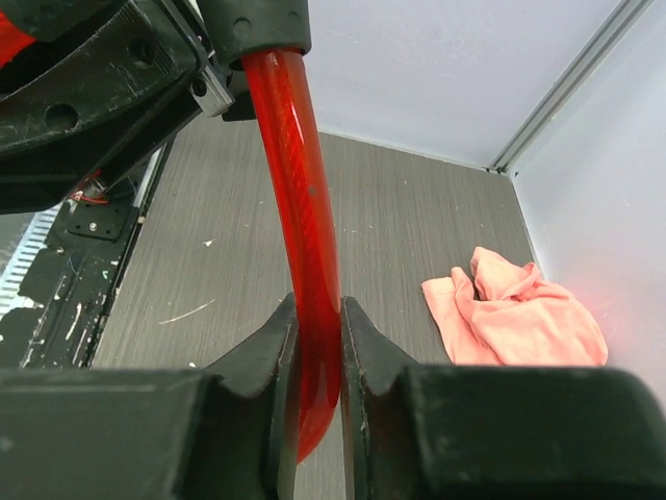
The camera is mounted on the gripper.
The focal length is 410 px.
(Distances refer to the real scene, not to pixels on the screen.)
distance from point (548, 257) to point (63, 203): 840 mm
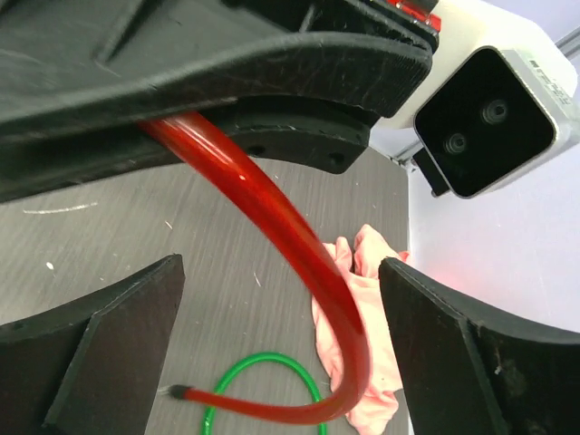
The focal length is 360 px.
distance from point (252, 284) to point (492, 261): 420 mm
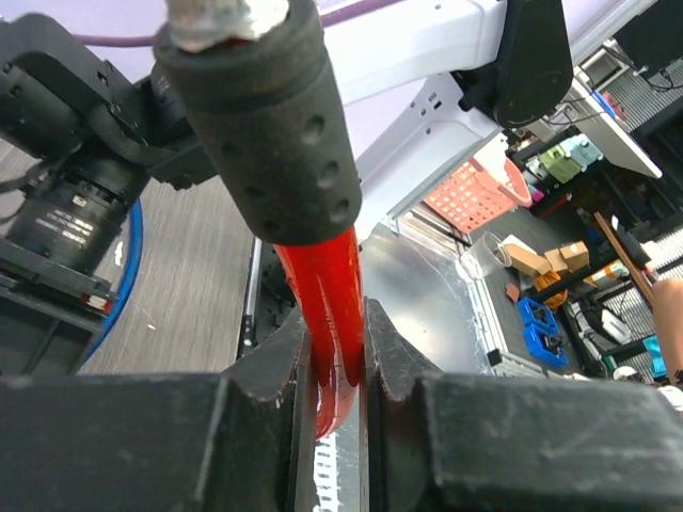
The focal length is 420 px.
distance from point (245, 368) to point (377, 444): 31 mm
